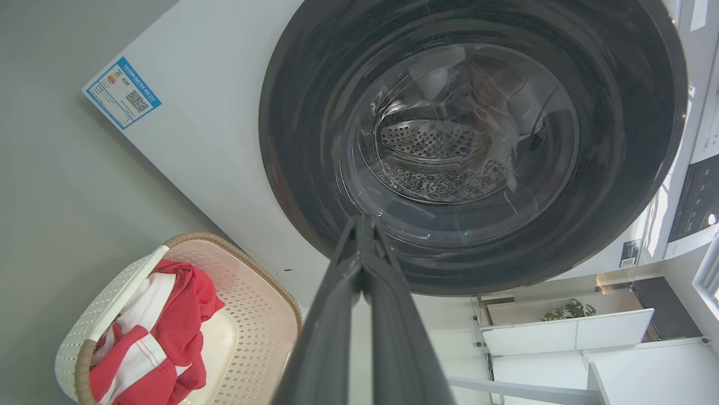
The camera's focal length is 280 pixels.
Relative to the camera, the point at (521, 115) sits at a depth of 340 mm.
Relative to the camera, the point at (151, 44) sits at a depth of 347 mm.
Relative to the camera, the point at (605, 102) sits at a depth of 271 mm.
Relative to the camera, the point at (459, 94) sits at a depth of 345 mm.
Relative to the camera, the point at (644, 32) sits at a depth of 222 mm.
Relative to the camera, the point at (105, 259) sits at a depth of 382 mm.
